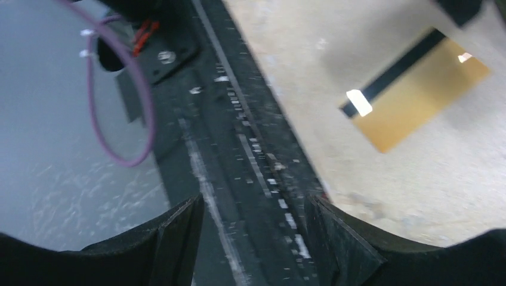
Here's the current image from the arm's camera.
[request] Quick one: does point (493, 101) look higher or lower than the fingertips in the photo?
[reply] higher
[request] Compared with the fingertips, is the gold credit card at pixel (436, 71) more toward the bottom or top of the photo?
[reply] top
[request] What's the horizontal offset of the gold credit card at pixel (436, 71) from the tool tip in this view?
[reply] right by 5 inches
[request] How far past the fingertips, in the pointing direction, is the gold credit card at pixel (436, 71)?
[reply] roughly 3 inches
